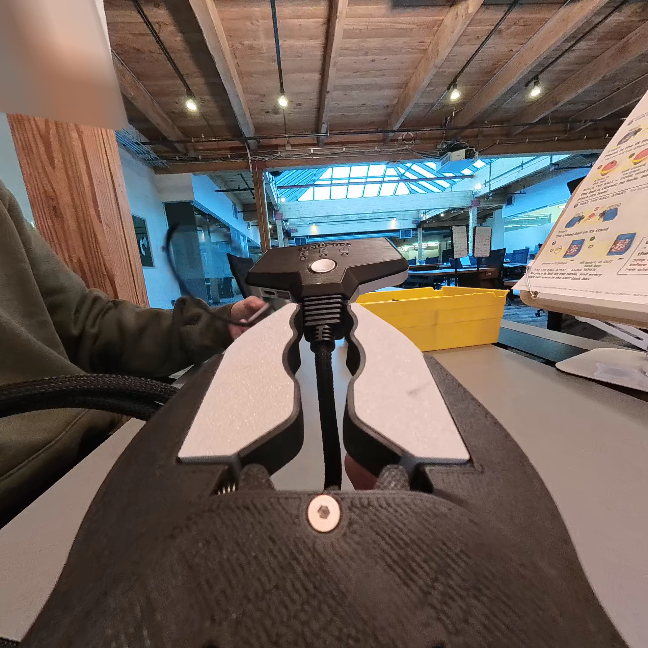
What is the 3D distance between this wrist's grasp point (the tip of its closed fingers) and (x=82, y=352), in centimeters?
45.6

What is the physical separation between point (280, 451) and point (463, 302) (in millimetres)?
499

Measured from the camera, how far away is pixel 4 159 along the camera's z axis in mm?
2412

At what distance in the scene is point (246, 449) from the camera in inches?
2.55

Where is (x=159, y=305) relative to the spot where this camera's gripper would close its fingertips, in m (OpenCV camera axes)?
(-2.834, -0.315, 4.547)

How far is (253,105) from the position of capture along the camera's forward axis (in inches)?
162.77

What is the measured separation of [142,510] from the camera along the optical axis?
0.176ft

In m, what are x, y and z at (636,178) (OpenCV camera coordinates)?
(0.393, -0.183, 0.342)

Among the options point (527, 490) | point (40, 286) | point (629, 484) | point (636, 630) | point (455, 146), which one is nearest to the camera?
point (527, 490)

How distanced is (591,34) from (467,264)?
2948 millimetres

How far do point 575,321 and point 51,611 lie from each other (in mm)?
3058

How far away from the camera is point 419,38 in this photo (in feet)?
10.371

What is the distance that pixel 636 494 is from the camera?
182mm

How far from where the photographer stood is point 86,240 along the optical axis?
0.772 m

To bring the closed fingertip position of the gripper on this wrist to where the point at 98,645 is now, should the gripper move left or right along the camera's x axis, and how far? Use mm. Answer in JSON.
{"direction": "left", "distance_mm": 31}

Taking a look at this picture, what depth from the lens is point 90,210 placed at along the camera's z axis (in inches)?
29.89

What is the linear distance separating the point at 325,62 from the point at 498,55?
2270mm

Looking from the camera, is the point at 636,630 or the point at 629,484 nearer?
the point at 636,630

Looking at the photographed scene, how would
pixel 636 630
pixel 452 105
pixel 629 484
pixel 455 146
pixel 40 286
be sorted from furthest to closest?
pixel 455 146
pixel 452 105
pixel 40 286
pixel 629 484
pixel 636 630

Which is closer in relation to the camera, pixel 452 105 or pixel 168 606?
pixel 168 606

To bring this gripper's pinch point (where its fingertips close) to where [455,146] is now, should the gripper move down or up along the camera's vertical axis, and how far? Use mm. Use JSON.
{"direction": "up", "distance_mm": 3149}

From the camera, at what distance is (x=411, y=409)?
7.5 centimetres

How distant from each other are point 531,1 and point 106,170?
4.508 m

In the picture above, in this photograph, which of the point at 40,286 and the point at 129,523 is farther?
the point at 40,286

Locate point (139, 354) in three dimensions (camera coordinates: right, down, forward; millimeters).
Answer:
(-296, 49, 437)

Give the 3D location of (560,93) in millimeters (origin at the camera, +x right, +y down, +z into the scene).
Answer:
(3633, -3534, 4172)
